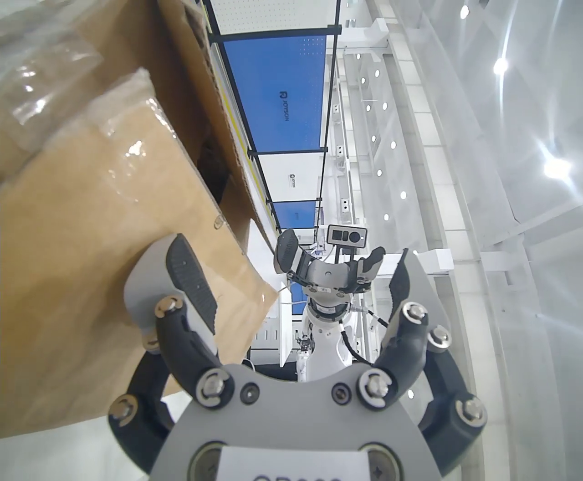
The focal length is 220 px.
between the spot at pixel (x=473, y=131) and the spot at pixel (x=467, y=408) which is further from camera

spot at pixel (x=473, y=131)

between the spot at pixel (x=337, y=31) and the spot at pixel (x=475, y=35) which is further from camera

spot at pixel (x=475, y=35)

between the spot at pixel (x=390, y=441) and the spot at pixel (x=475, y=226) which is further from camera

spot at pixel (x=475, y=226)

